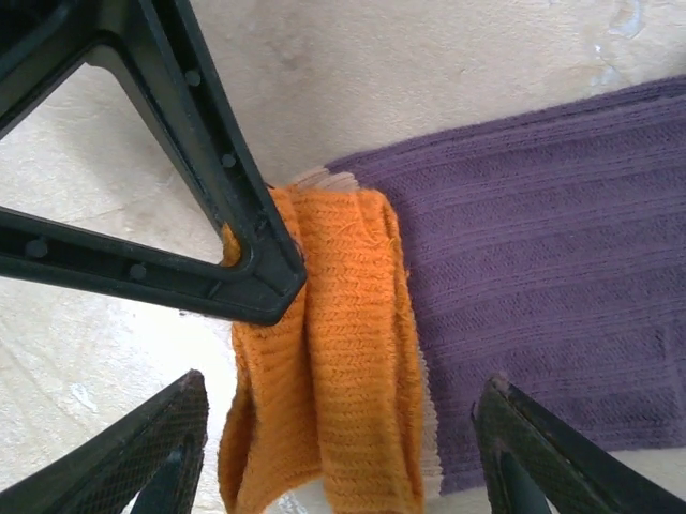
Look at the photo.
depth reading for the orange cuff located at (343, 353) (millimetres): 101
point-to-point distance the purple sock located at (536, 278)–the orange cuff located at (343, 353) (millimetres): 60
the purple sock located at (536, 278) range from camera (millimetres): 119
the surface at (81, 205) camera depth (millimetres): 142
